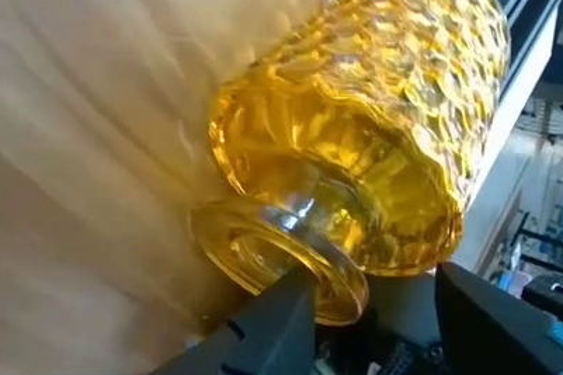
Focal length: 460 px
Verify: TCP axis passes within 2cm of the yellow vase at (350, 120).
no
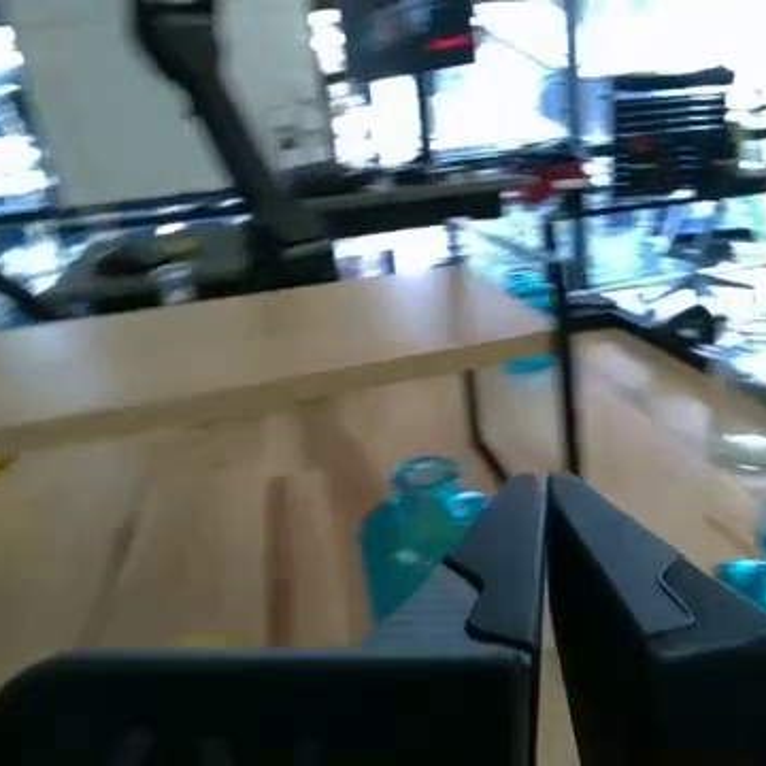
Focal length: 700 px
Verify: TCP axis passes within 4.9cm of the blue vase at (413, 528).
no
